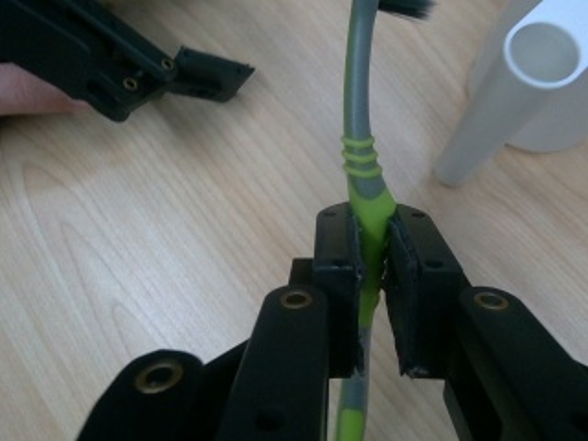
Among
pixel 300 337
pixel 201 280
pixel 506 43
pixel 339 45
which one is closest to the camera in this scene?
pixel 300 337

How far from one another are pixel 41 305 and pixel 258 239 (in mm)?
106

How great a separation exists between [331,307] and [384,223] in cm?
3.1

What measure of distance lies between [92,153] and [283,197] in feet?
0.339

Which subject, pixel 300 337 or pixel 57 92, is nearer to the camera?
pixel 300 337

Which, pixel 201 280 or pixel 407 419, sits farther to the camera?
pixel 201 280

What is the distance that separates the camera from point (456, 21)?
22.3 centimetres

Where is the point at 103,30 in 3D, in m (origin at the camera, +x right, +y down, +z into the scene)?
(-0.072, -0.073, 0.158)

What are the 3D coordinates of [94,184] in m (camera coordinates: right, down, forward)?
(-0.101, -0.018, 0.213)

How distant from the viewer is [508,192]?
19.5 centimetres

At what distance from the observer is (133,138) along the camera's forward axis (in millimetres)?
218

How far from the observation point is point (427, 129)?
20.7 cm

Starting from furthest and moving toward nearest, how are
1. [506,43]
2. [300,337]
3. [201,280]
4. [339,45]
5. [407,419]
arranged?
[339,45]
[201,280]
[407,419]
[506,43]
[300,337]

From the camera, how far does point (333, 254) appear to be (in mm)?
81

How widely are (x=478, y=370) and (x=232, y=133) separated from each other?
18.0 cm

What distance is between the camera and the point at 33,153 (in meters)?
0.220

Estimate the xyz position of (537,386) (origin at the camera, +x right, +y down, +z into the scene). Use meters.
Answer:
(0.032, 0.022, 0.049)

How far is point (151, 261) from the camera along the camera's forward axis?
200 millimetres

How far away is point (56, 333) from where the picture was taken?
0.641ft

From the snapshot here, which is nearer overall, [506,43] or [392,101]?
[506,43]

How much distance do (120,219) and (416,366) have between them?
17.2 centimetres

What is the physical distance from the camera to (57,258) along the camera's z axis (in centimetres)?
20.4

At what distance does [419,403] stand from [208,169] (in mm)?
152
